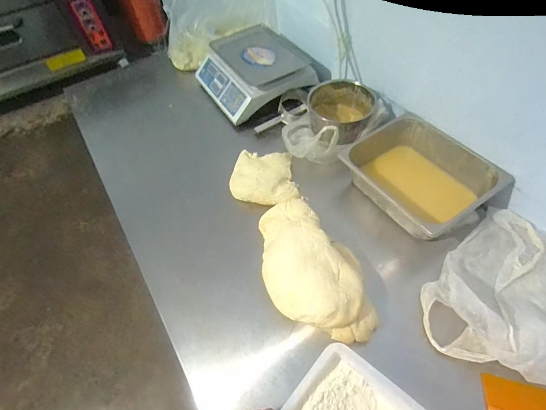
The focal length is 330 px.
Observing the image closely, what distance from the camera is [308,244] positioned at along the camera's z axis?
0.72 meters

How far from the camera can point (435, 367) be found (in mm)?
624

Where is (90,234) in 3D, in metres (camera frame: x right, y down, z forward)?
(-0.999, 0.164, 1.848)

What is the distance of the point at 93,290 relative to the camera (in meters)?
1.69

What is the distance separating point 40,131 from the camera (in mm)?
2420

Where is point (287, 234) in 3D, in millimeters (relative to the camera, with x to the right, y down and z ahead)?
(35, 67, 754)

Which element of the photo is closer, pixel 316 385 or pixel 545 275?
pixel 316 385

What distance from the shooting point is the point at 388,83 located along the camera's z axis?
94.4 cm

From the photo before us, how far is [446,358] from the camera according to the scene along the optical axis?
625 mm

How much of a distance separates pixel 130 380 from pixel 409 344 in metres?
1.26

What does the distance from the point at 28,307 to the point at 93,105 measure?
42.92 inches

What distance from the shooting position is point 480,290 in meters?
0.68

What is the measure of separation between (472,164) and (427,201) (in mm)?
142

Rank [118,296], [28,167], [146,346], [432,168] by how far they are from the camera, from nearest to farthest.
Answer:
1. [432,168]
2. [146,346]
3. [118,296]
4. [28,167]

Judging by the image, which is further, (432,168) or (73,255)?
(73,255)

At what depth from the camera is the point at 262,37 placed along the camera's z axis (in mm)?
1196

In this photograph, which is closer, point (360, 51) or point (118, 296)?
point (360, 51)

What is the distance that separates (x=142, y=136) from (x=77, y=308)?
104.8 centimetres

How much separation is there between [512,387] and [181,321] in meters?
0.66

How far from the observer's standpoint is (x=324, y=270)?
0.67m

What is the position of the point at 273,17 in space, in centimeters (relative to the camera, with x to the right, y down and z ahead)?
(0.4, -73.6, 128.8)

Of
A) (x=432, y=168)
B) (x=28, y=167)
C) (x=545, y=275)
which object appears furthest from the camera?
(x=28, y=167)

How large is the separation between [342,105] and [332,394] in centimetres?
81.7
